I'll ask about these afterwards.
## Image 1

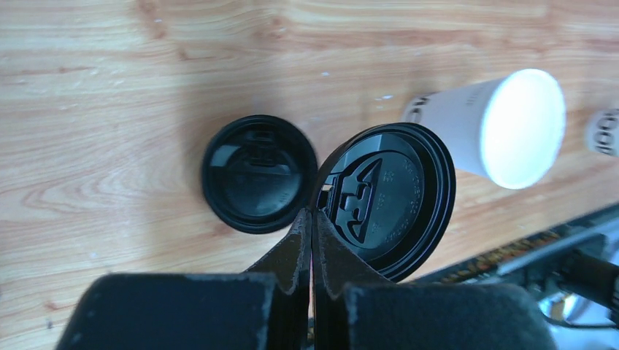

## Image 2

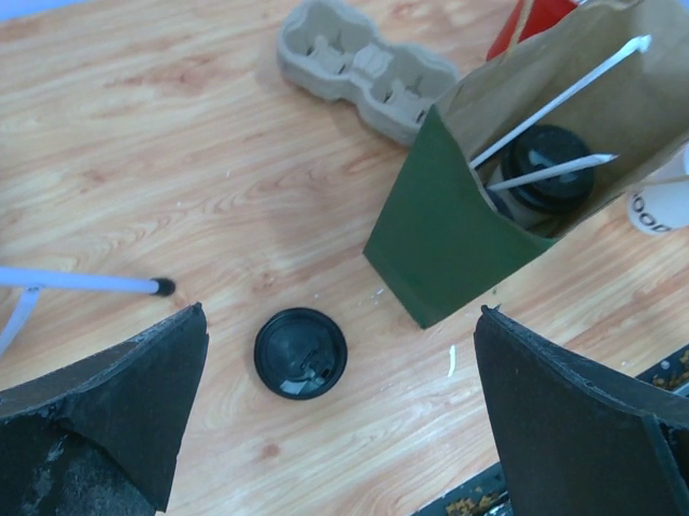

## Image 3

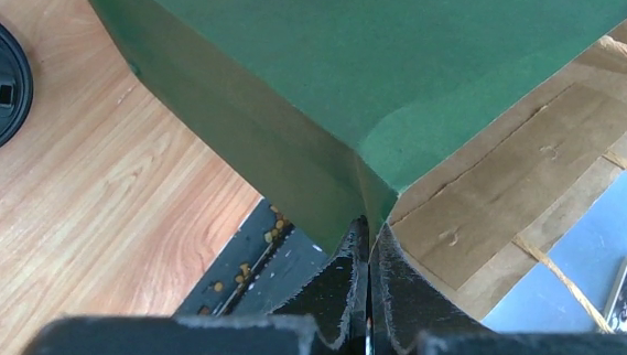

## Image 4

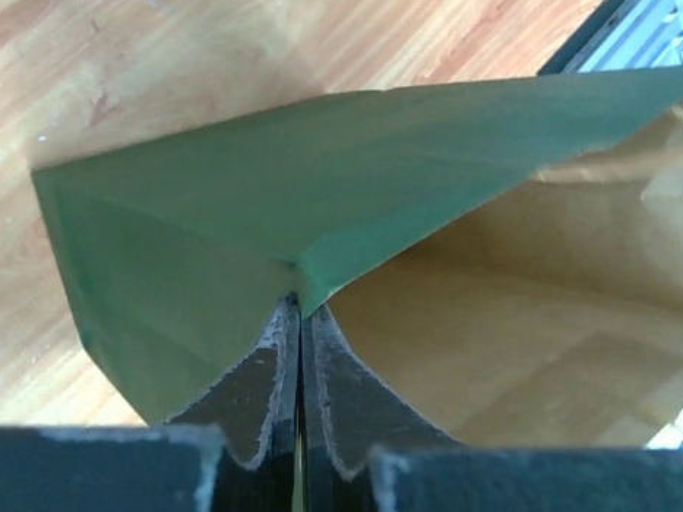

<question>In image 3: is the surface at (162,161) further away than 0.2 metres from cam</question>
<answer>yes</answer>
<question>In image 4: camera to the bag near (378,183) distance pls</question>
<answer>0.182 metres</answer>
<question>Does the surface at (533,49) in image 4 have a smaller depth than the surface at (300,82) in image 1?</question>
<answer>no</answer>
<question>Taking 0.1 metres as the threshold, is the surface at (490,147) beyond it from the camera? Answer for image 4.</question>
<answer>yes</answer>
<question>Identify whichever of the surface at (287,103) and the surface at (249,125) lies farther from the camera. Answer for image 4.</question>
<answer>the surface at (287,103)</answer>
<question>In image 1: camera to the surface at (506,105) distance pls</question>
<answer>0.221 metres</answer>
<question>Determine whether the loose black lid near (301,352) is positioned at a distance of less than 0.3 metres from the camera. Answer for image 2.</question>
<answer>no</answer>
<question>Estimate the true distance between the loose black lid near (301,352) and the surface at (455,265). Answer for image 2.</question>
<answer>0.196 metres</answer>
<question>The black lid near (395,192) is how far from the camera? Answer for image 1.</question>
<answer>0.177 metres</answer>
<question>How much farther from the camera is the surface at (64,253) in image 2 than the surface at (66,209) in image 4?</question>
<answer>0.194 metres</answer>
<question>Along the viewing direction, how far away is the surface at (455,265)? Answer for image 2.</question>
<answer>0.346 metres</answer>
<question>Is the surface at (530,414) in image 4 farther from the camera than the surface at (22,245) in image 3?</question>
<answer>no</answer>
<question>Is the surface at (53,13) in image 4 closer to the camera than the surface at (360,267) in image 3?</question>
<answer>no</answer>
